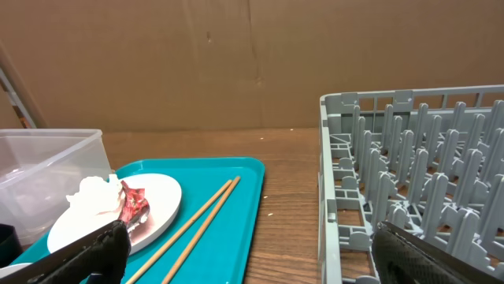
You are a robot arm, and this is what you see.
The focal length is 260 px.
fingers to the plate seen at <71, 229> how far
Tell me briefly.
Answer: About 0.395 m.
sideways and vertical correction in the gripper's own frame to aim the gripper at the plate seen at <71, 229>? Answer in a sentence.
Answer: Move 0.265 m left and 0.202 m down.
